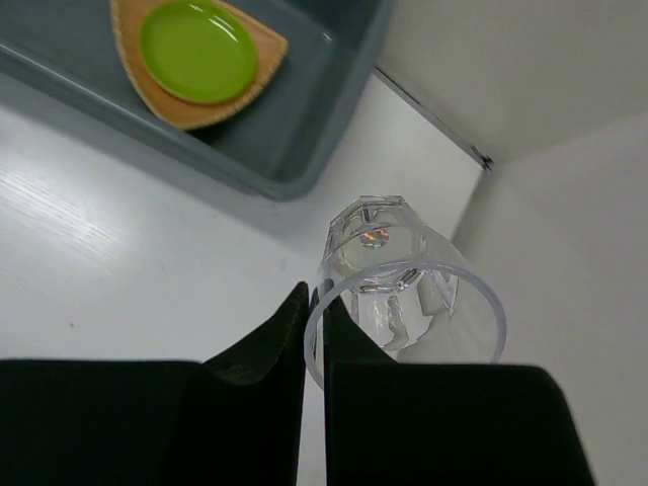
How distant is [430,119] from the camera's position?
70.2cm

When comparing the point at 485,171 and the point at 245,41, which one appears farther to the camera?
the point at 485,171

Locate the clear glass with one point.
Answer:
[390, 273]

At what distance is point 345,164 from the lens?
0.63 metres

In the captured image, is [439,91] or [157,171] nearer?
[157,171]

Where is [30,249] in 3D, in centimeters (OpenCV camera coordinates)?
(-35.4, 1.1, 46.0)

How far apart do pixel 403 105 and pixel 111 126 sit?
45.0 centimetres

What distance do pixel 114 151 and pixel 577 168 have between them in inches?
24.57

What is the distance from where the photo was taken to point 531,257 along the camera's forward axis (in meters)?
0.53

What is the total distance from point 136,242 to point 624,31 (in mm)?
620

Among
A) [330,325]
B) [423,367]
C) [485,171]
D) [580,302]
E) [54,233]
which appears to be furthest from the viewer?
[485,171]

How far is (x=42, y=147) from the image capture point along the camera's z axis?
47.5 centimetres

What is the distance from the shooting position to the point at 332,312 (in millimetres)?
112

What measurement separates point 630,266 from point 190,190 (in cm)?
52.2

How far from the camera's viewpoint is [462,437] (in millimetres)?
30

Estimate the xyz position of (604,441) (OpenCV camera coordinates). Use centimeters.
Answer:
(23.1, 17.2, 33.4)

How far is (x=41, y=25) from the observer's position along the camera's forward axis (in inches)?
19.21

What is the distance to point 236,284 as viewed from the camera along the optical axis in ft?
1.78
